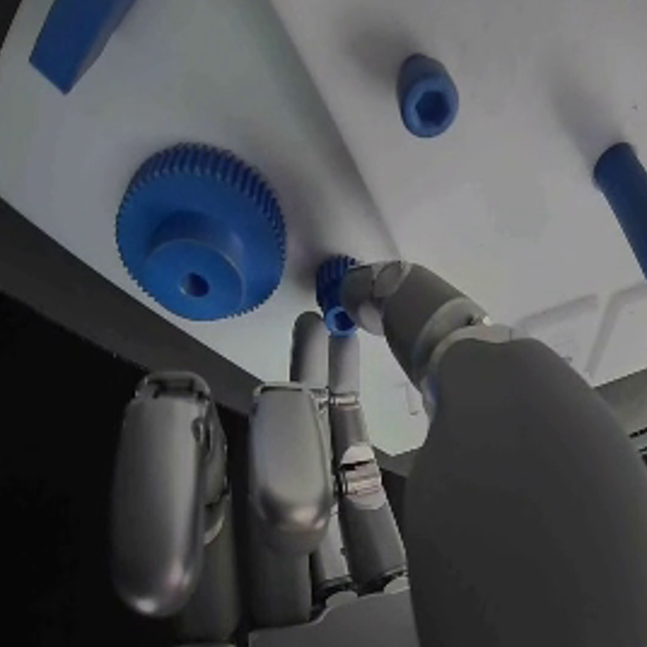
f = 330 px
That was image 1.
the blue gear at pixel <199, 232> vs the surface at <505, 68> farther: The blue gear at pixel <199, 232>.
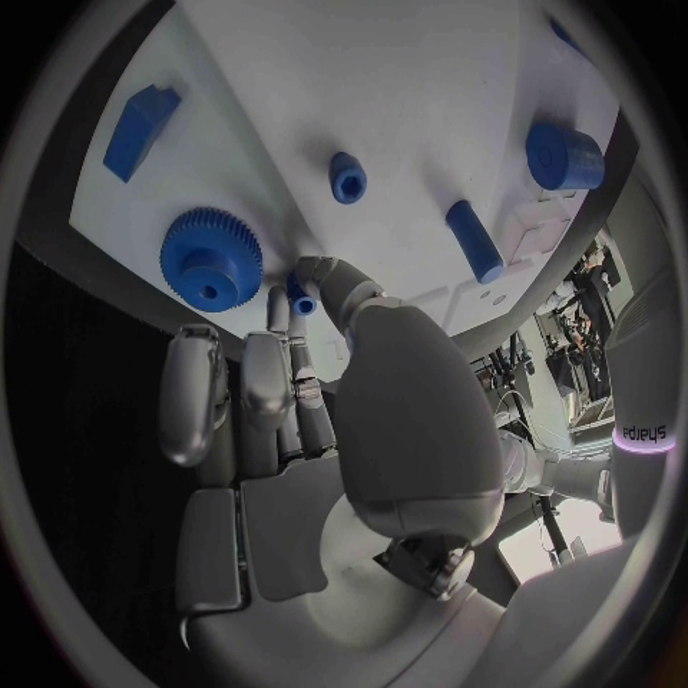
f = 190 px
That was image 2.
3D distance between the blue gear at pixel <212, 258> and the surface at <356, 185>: 72 mm.
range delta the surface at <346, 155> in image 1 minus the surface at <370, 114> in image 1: 22 mm.
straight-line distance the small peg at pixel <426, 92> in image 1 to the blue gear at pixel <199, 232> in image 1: 70 mm.
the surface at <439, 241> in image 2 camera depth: 108 mm.
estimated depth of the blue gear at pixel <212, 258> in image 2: 80 mm.
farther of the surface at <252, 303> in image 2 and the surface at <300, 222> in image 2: The surface at <252, 303> in image 2.
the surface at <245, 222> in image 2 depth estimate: 86 mm.
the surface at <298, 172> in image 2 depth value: 63 mm.
